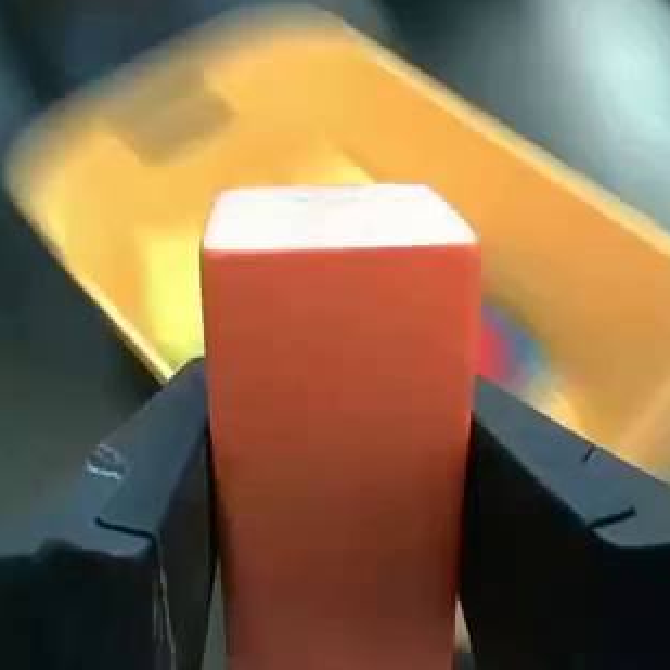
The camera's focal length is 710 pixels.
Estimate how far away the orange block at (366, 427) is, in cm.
8.0
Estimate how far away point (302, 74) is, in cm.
29.3
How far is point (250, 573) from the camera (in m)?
0.08
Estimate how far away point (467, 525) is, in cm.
8.7
